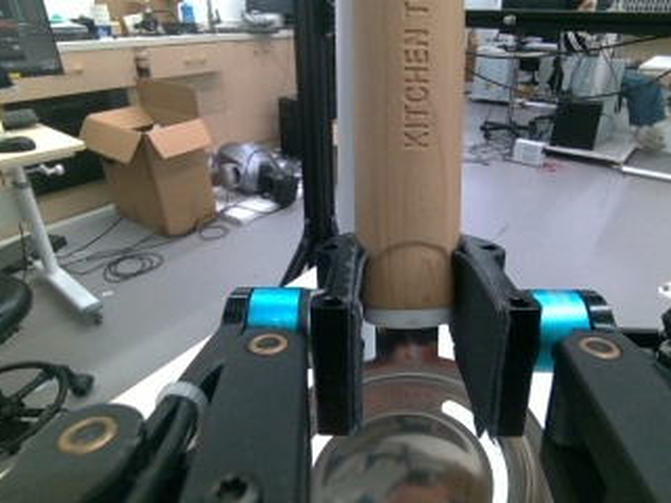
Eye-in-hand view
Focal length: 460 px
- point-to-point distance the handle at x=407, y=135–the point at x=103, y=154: 2.3 metres
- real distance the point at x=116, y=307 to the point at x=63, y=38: 1.5 metres
